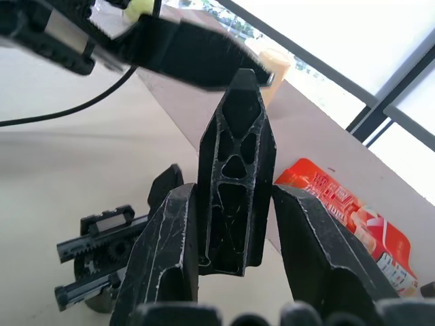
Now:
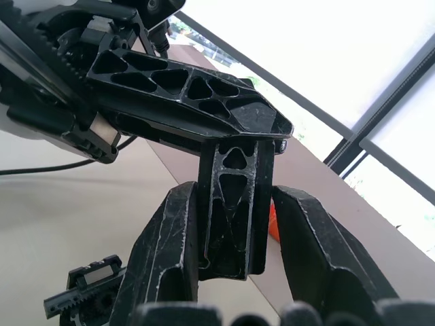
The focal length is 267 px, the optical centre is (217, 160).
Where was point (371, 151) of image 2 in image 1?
[396, 118]
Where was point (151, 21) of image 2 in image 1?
out of view
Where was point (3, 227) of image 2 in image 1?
[18, 182]
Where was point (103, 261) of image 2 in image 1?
[115, 210]
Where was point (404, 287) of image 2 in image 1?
[432, 254]
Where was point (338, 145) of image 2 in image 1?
[361, 112]
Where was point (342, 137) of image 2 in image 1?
[364, 104]
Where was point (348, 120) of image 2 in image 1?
[372, 86]
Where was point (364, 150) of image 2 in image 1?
[389, 117]
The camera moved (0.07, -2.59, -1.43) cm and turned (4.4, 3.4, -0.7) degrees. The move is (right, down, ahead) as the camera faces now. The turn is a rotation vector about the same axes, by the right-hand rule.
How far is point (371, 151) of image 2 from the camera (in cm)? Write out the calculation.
Same point in image 1: (396, 118)
Lens distortion: small
Without the rotation = (396, 118) rotated by (-4.4, -3.4, 0.7) degrees = (373, 142)
Disparity in y = 142 - 151 = -9 px, too small to triangulate
Estimated depth ≈ 77.5 cm
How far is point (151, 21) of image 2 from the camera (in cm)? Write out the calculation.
Same point in image 1: out of view, so can't triangulate
Estimated depth ≈ 13.8 cm
